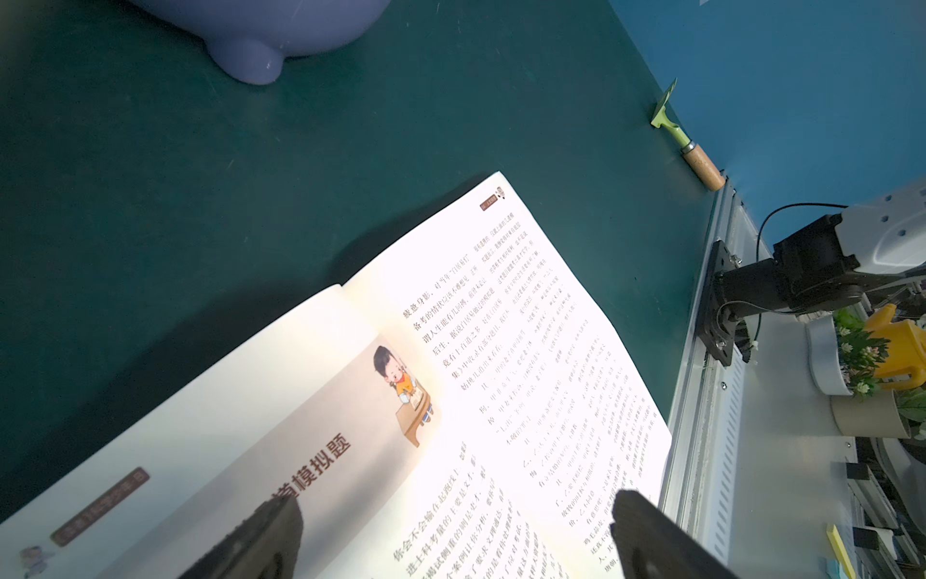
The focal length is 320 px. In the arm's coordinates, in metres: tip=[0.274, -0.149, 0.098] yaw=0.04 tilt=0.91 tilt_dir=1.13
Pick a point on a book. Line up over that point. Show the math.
Book: at (439, 403)
Where the gripper would land: (392, 457)
Offset right in the image ≈ 0.032 m
Offset up in the image ≈ 0.022 m
Image right, in the arm's axes = (cos(yaw), sin(yaw)) = (cos(0.04), sin(0.04)) = (0.999, 0.040)
Image up, in the arm's axes = (-sin(yaw), cos(yaw)) = (-0.040, 0.999)
Move = offset right × image right + offset up × image up = 0.032 × (0.999, 0.040) + 0.022 × (-0.040, 0.999) = (0.031, 0.023) m
Goal = tip + move = (0.274, -0.149) + (0.031, 0.023) = (0.305, -0.126) m
Distance to move = √(0.031² + 0.023²) = 0.039 m
Lined up to begin with (within 0.02 m)? 0.039 ≥ 0.02, so no
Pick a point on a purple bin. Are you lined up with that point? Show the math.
Purple bin: at (252, 33)
Where the gripper would land: (392, 457)
Offset right in the image ≈ -0.080 m
Offset up in the image ≈ 0.174 m
Image right, in the arm's axes = (cos(yaw), sin(yaw)) = (cos(0.04), sin(0.04)) = (0.999, 0.040)
Image up, in the arm's axes = (-sin(yaw), cos(yaw)) = (-0.040, 0.999)
Move = offset right × image right + offset up × image up = -0.080 × (0.999, 0.040) + 0.174 × (-0.040, 0.999) = (-0.087, 0.171) m
Goal = tip + move = (0.274, -0.149) + (-0.087, 0.171) = (0.187, 0.022) m
Distance to move = √((-0.087)² + 0.171²) = 0.192 m
Lined up (within 0.02 m)? 0.192 ≥ 0.02, so no
